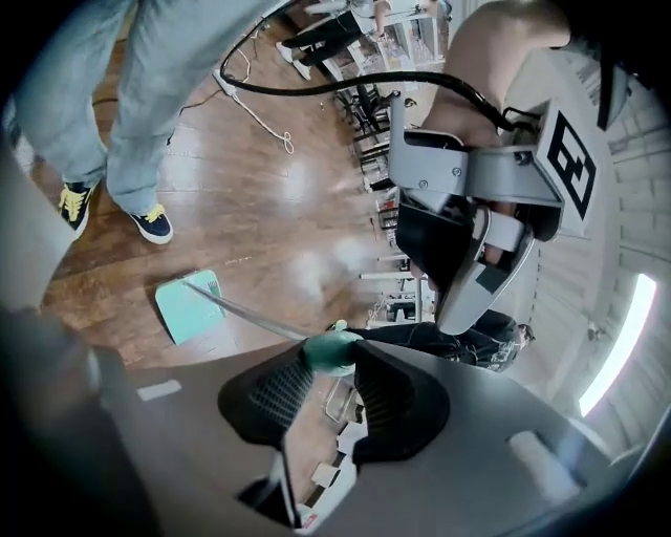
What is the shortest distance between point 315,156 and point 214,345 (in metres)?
1.483

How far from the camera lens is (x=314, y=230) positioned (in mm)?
1136

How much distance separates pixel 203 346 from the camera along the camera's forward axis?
0.451 metres

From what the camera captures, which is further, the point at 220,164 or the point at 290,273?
the point at 290,273

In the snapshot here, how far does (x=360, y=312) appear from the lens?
5.934ft

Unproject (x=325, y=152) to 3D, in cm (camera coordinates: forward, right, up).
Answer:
(134.9, -13.4, 112.8)

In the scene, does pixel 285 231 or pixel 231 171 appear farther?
pixel 285 231

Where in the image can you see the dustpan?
[191, 307]

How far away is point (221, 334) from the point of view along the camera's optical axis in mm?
522

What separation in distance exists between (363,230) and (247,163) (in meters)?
1.597

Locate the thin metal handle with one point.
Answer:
[253, 320]

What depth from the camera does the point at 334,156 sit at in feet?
4.940

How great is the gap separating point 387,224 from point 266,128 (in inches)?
105.58

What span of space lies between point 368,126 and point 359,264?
8.088 ft

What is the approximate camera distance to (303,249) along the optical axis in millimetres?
1027

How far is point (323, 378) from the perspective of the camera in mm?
1113

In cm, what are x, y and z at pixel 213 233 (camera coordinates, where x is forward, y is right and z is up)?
(53.0, -50.3, 13.8)

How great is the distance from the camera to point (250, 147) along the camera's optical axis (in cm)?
66.4

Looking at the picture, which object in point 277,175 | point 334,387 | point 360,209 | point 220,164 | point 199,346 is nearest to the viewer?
point 199,346
